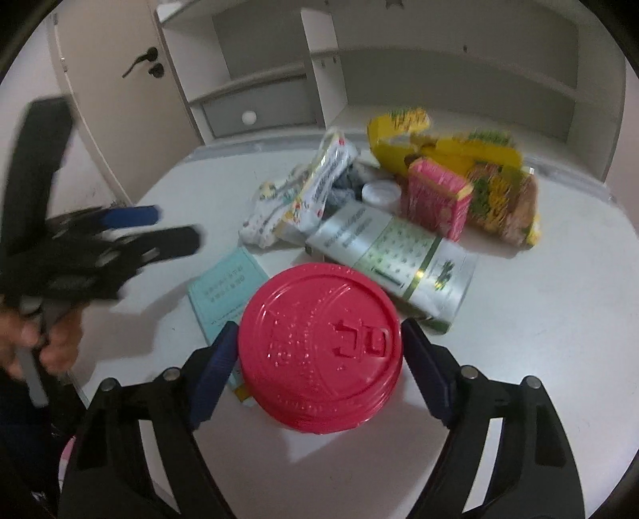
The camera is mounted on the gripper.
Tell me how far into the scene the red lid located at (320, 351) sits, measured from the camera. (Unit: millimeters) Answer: roughly 97 mm
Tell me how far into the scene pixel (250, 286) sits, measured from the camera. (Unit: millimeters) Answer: roughly 158 mm
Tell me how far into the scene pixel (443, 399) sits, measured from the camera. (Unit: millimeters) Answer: roughly 64 mm
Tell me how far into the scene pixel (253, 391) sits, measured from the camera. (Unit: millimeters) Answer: roughly 90 mm
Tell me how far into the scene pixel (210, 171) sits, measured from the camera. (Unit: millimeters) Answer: roughly 315 mm
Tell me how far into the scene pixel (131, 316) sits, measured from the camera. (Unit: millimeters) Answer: roughly 172 mm
